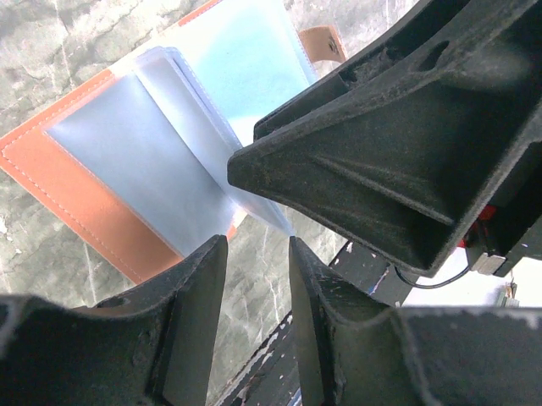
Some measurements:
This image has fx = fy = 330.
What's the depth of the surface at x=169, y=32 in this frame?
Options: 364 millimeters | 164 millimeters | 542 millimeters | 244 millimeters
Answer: 164 millimeters
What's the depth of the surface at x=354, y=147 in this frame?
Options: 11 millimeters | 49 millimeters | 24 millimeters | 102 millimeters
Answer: 102 millimeters
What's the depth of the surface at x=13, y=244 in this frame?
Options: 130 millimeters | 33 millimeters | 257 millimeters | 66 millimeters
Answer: 130 millimeters
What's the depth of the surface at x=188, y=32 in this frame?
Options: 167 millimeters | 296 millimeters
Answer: 167 millimeters
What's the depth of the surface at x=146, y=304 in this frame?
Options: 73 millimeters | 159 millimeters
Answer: 73 millimeters
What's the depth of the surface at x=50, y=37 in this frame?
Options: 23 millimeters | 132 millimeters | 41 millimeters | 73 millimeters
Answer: 132 millimeters
